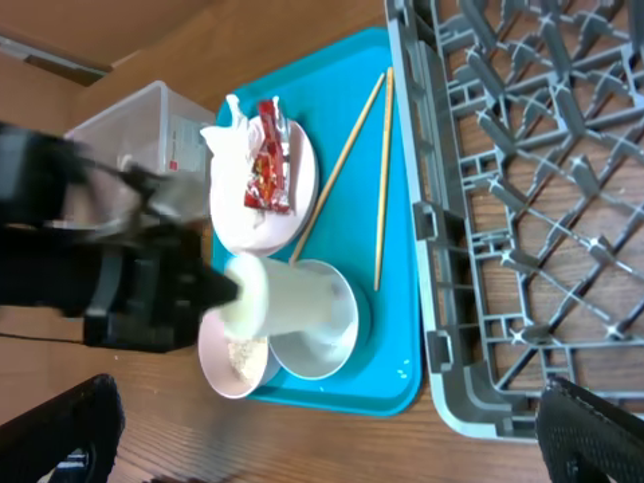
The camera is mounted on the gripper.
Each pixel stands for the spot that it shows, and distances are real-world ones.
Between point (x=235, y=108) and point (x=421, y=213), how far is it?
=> around 33.5 centimetres
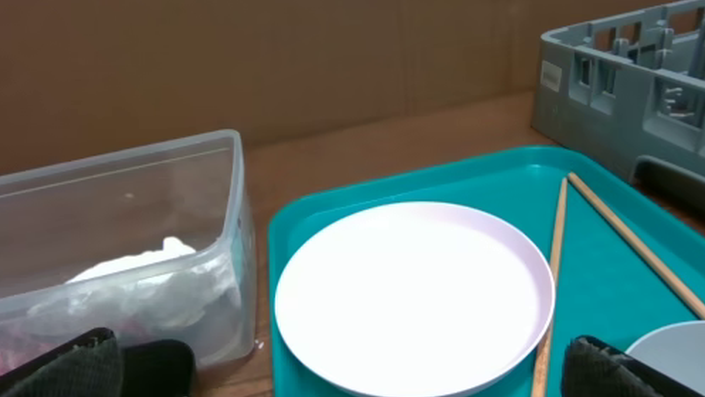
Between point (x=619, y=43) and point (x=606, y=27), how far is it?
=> around 2.4 centimetres
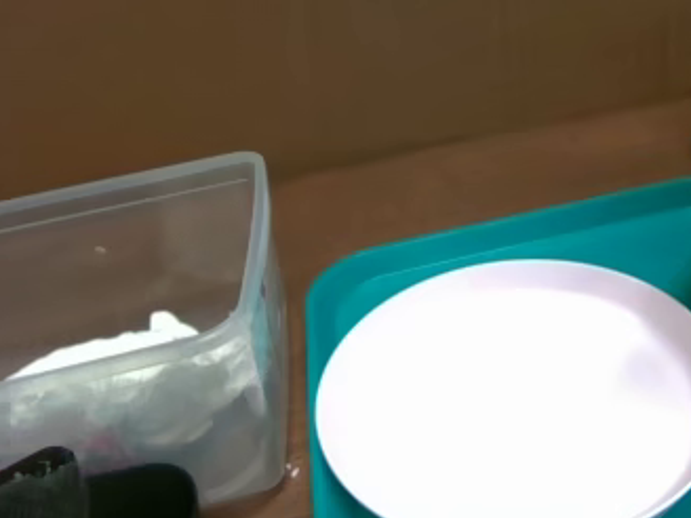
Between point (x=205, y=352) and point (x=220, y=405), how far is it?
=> around 2.7 centimetres
